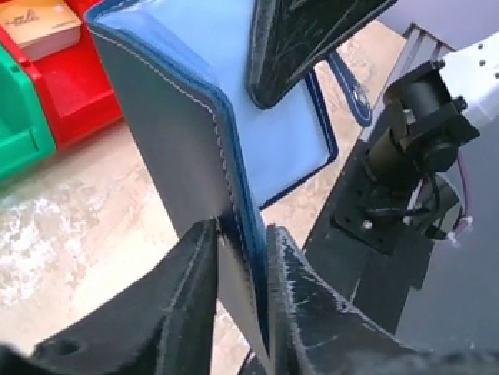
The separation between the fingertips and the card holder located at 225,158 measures 2.6 centimetres.
